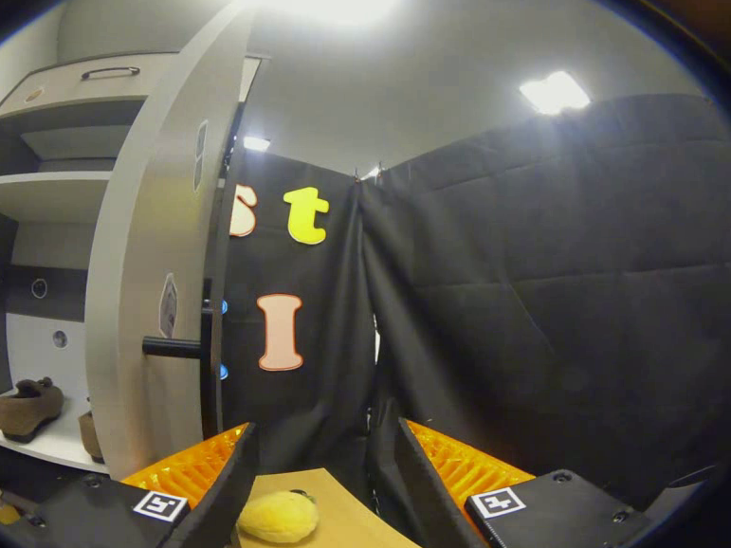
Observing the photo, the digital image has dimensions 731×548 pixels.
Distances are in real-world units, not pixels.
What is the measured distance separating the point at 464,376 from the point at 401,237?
1.908 feet

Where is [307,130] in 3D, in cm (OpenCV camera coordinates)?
(-26.2, -82.5, 134.8)

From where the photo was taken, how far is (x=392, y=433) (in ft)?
3.155

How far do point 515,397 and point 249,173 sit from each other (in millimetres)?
1221

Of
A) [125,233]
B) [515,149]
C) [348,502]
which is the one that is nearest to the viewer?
[125,233]

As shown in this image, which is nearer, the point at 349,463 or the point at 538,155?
the point at 538,155

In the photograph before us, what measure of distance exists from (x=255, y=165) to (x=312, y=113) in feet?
1.913

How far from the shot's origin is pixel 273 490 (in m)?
0.684

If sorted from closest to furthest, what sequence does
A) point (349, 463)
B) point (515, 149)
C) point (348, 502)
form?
point (348, 502) < point (515, 149) < point (349, 463)

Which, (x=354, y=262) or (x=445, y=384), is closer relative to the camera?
(x=445, y=384)

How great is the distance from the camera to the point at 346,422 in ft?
3.385

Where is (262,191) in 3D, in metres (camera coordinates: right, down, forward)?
(-0.385, -0.369, 1.076)

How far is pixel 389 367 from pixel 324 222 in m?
0.700

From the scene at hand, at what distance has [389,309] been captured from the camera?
1063 millimetres

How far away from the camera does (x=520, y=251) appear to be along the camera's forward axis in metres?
0.740

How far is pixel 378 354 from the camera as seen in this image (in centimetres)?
110.2

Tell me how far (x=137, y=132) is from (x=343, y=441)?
122.6 centimetres

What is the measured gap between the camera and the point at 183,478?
68mm

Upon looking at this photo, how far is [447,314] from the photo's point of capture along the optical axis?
0.870 metres

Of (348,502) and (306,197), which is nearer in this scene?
(348,502)

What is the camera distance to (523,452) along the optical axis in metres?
0.576

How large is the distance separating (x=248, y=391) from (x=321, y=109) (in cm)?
154.3

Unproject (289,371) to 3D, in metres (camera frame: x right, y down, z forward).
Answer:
(-0.273, 0.404, 1.029)
